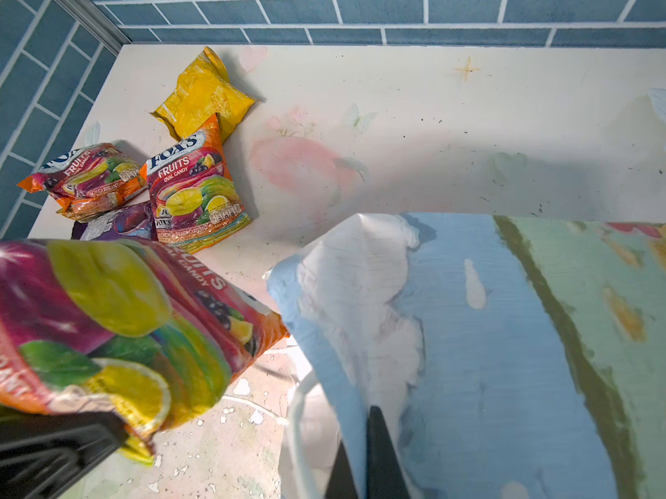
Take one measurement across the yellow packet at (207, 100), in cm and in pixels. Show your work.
True size ~ 11.7 cm
Endpoints: (174, 138), (228, 78)
Size in the image = sqrt((228 - 174)**2 + (138 - 78)**2) = 81 px
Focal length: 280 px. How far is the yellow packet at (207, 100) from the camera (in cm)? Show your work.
Distance from the camera = focal length * true size / size in the image = 280 * 11.7 / 81 = 40.4 cm
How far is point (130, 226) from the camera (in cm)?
37.0
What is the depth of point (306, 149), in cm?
38.6
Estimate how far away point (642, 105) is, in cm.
30.4
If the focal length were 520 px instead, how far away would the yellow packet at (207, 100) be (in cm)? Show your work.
Distance from the camera = focal length * true size / size in the image = 520 * 11.7 / 81 = 75.1 cm
